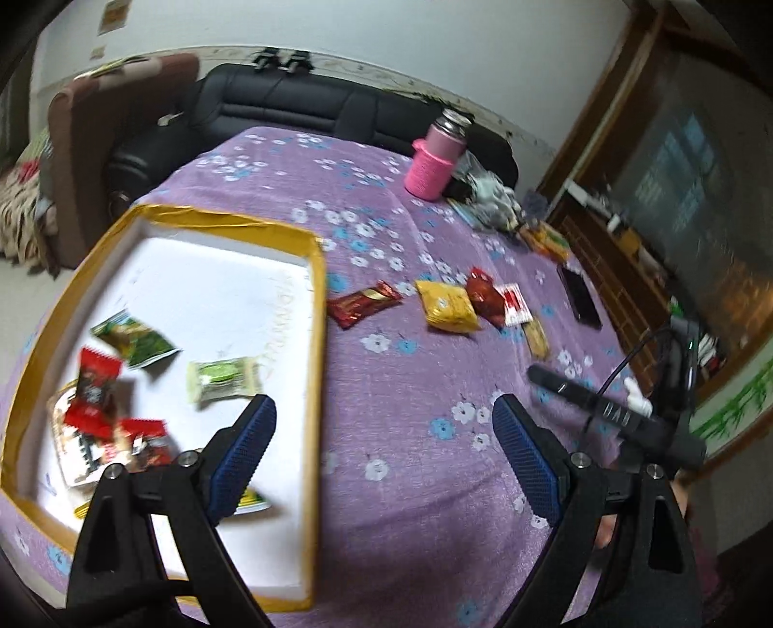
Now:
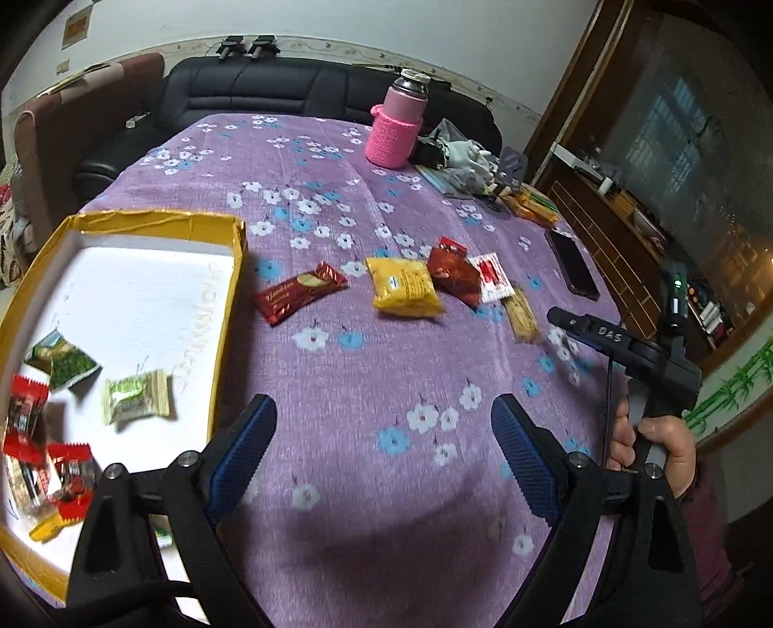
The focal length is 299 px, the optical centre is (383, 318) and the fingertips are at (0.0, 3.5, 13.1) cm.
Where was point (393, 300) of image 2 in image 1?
[442, 317]
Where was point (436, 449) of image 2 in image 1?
[474, 437]
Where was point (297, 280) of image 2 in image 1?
[363, 294]
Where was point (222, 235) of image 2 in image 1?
[298, 247]
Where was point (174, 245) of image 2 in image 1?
[246, 248]
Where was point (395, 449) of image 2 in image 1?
[444, 435]
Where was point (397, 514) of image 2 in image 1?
[447, 486]
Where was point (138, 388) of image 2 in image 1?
[231, 371]
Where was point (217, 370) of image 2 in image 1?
[315, 362]
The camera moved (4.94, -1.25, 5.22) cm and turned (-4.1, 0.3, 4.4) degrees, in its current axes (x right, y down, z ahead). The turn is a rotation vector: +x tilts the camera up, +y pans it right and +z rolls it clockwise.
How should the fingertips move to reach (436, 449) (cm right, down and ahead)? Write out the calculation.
In image 1: (474, 437)
Lens distortion: small
With the camera's turn undone = (474, 437) rotated by (4.1, -0.3, -4.4) degrees = (478, 406)
Shift in y = 406 - 449 = -43 px
Pixels from centre = 406 - 318 = 88 px
Depth = (focal length × move down - pixels from centre × move ahead) / shift = (299 × (-1.25) - 88 × 5.22) / (-43) = (-373.75 - 459.36) / (-43) = -833.11 / (-43) = 19.4 cm
Right of the camera ≈ 3.7 cm
Down from the camera ≈ 9.2 cm
From the fingertips = (right, down, depth) - fingertips = (3.7, 9.2, 19.4) - (0.0, 3.5, 13.1) = (3.7, 5.7, 6.3) cm
Between the fingers? no
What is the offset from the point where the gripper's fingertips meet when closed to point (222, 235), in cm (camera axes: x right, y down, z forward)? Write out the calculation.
In image 1: (298, 247)
Lens distortion: too large to triangulate
Depth by eye ≈ 23.6 cm
Right of the camera ≈ -14.7 cm
Down from the camera ≈ -7.5 cm
From the fingertips = (right, down, depth) - fingertips = (-14.7, -7.5, 23.6) - (0.0, 3.5, 13.1) = (-14.7, -11.0, 10.5) cm
Between the fingers? no
